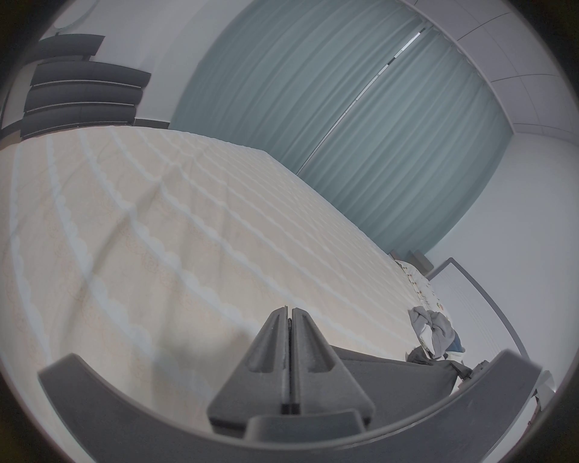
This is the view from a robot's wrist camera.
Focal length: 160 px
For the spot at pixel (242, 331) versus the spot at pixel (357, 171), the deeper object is the spot at pixel (357, 171).
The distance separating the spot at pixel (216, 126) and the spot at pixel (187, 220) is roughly 1.74 m.
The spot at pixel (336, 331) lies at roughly 0.22 m from the camera.
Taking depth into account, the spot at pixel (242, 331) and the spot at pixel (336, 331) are 0.16 m apart.
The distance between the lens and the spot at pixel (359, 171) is 1.30 m.
